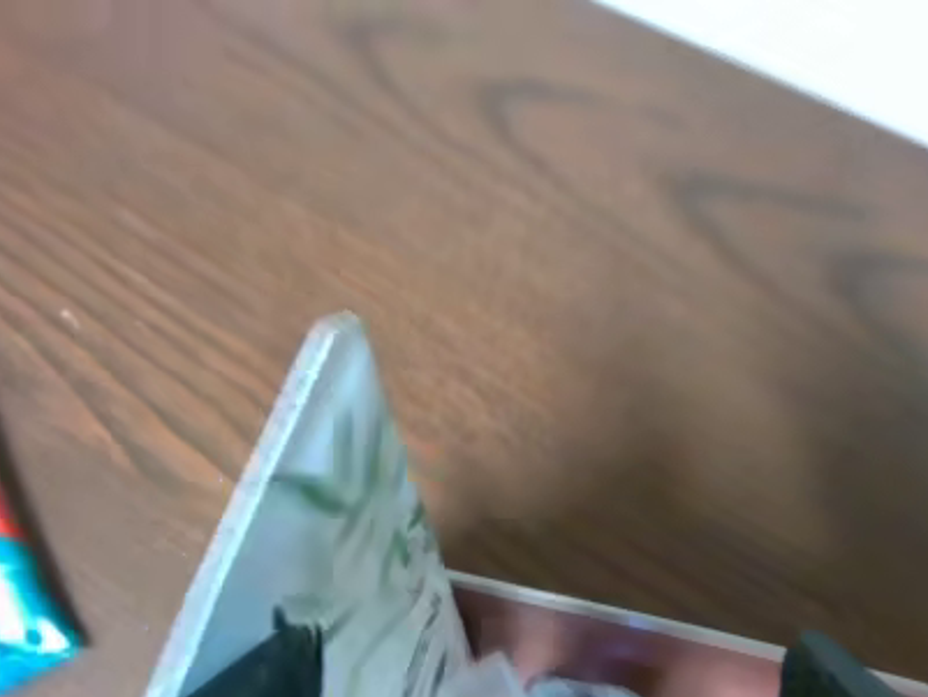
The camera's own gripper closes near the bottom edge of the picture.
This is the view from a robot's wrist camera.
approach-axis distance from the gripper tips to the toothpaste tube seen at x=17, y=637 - 0.132 m.
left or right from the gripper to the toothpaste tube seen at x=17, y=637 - Left.
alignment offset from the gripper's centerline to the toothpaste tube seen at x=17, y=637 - Left by 0.187 m / down by 0.109 m.
